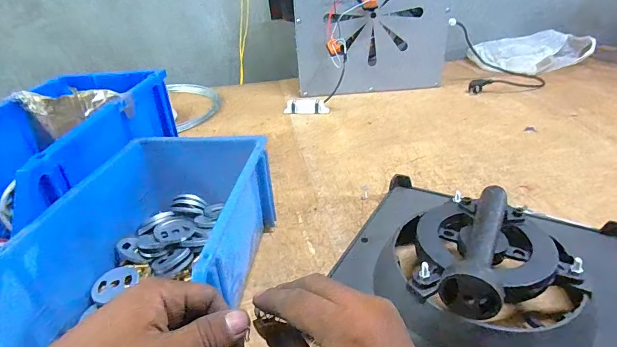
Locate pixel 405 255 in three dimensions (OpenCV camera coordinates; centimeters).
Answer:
(11.3, 9.5, 43.0)

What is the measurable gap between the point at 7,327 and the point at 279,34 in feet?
3.516

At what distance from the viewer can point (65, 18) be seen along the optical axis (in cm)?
114.1

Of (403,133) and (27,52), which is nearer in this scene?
(403,133)

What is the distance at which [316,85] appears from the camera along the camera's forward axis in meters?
1.035

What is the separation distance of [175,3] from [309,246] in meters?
1.004

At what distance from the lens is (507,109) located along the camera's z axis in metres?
0.881

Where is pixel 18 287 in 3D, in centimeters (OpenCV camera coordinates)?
(-25.8, 10.2, 32.8)

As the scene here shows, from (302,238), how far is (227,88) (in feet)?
2.521

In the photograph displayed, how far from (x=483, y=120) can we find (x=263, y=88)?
0.652m

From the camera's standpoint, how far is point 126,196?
0.489 meters

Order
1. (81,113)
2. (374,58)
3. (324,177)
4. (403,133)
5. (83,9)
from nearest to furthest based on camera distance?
(81,113)
(324,177)
(403,133)
(374,58)
(83,9)

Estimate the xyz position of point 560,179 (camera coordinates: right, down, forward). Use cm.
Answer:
(41.9, 1.0, 61.3)

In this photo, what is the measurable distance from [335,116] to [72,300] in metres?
0.678

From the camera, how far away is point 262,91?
44.92 inches

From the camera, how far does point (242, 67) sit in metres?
1.213

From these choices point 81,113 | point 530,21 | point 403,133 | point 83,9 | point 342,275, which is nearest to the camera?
point 342,275

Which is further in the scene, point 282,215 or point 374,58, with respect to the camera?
point 374,58

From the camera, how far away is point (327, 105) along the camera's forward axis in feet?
3.210

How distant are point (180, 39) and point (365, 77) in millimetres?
625

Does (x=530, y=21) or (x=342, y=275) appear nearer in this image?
(x=342, y=275)

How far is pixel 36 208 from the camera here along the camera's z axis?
364mm

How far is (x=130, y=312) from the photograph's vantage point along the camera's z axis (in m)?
0.202
